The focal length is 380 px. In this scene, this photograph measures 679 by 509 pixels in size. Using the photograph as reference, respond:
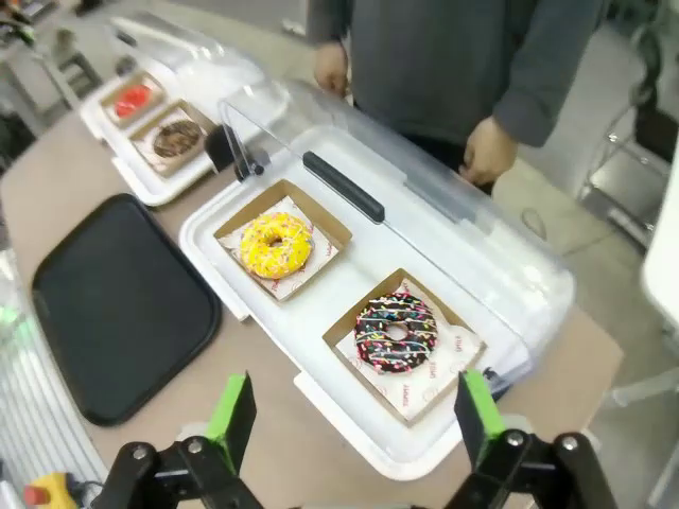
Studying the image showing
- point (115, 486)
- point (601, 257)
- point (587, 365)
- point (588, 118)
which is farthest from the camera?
point (588, 118)

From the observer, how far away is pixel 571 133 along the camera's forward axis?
5.259ft

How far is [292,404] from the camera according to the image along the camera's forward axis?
0.42m

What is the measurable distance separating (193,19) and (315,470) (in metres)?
3.27

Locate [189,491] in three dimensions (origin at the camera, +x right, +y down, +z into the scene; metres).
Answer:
(-0.046, 0.070, 0.096)

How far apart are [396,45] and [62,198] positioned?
0.67 m

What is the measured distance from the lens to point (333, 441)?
397 mm

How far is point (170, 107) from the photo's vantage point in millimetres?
642

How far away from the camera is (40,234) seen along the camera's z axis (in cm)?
56.5

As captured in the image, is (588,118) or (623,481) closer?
(623,481)

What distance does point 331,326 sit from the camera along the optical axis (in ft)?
1.39

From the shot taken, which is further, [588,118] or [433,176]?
[588,118]

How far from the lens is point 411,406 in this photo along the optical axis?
15.61 inches

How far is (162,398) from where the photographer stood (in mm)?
429

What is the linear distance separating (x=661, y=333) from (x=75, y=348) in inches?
69.36

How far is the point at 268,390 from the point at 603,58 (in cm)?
287.7

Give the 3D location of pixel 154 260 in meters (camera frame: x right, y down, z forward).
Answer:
(-0.275, -0.003, 0.522)

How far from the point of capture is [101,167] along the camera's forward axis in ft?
2.04

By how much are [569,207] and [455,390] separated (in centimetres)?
132.2

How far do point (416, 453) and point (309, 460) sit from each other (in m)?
0.12

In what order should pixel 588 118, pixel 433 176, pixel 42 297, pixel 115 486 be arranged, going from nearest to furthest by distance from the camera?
pixel 115 486 < pixel 433 176 < pixel 42 297 < pixel 588 118

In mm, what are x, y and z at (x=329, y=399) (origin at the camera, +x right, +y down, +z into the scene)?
(-12, 148, 396)

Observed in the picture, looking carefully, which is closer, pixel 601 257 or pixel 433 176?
pixel 433 176
